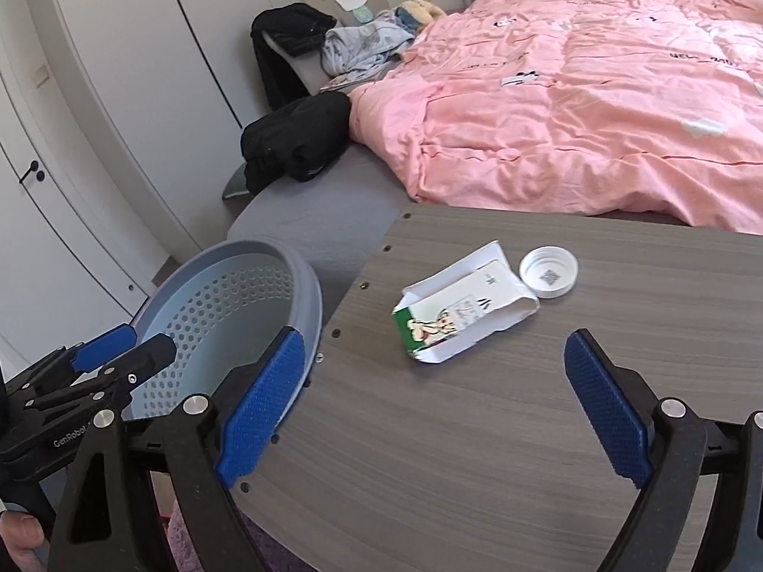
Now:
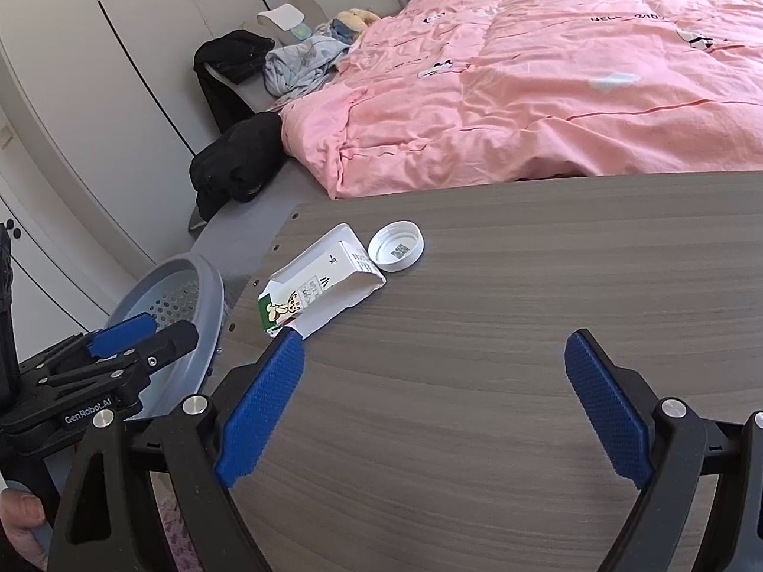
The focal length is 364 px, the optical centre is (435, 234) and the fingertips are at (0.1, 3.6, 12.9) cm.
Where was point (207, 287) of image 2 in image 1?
[304, 283]
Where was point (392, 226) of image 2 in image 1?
[540, 251]
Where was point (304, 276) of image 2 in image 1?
[454, 293]
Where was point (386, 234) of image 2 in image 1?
[534, 258]
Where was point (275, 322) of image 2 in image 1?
[422, 342]
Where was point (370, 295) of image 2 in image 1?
[522, 320]
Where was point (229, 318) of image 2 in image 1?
[330, 322]
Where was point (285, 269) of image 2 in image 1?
[426, 282]
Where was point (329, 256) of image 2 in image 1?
[485, 276]
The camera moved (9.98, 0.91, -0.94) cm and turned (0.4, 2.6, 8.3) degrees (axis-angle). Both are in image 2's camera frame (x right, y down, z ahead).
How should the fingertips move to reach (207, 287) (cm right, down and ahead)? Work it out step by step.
In image 1: (304, 283)
Lens distortion: too large to triangulate
Depth by eye ≈ 29.0 cm
Right of the camera ≈ -21.4 cm
Down from the camera ≈ 5.0 cm
Offset = (right, down, depth) - fingertips = (-21.4, 5.0, 29.0) - (0.1, 3.6, 12.9) = (-21.5, 1.4, 16.1) cm
If I closed now, would that point be between the fingertips? no
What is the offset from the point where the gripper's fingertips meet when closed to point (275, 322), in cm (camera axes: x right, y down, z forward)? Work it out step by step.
In image 1: (422, 342)
Lens distortion: too large to triangulate
Depth by eye ≈ 22.3 cm
Right of the camera ≈ -10.8 cm
Down from the camera ≈ 5.9 cm
Offset = (right, down, depth) - fingertips = (-10.8, 5.9, 22.3) - (0.1, 3.6, 12.9) = (-10.9, 2.3, 9.4) cm
If I closed now, would that point be between the fingertips? no
